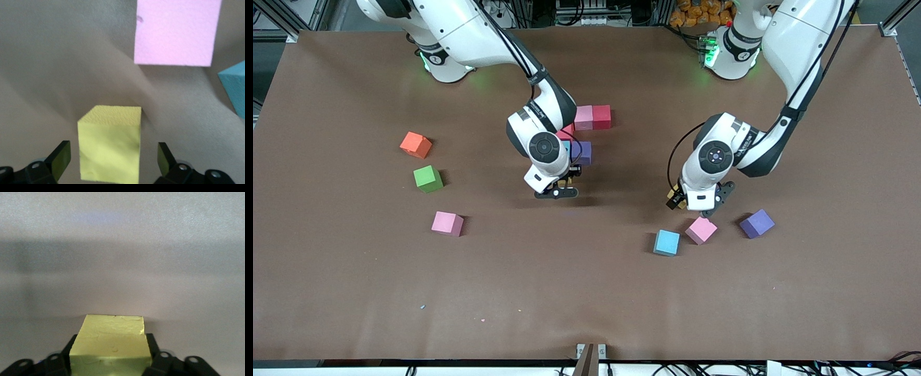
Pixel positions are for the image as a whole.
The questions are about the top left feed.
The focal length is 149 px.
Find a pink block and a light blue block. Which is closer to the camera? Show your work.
Pink block: at (174, 30), depth ~ 11.2 cm
Light blue block: at (235, 92), depth ~ 15.3 cm
Comparison: 11.2 < 15.3
Closer to the camera: pink block
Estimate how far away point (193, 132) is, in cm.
18.6
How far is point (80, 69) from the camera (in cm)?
19.1
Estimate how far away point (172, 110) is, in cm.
18.4
